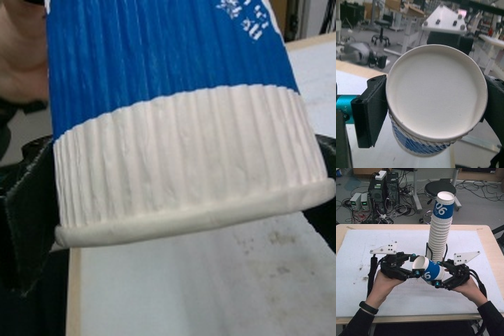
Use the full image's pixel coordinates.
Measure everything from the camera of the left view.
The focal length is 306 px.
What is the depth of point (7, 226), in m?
0.070
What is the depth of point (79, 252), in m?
0.284
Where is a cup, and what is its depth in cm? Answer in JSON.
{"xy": [177, 132], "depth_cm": 6.7}
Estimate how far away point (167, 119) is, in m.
0.068
